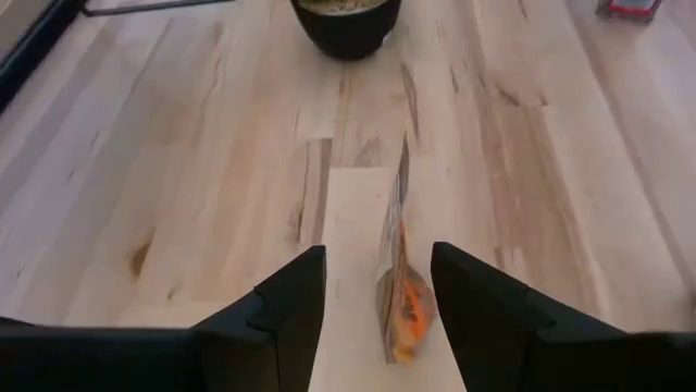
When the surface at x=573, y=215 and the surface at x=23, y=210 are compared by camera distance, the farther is the surface at x=23, y=210.
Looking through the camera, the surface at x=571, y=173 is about 25cm away.
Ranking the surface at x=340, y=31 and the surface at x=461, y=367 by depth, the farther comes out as the surface at x=340, y=31.
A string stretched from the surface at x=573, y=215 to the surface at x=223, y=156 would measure 27cm.
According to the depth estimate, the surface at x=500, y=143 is 28cm from the camera.
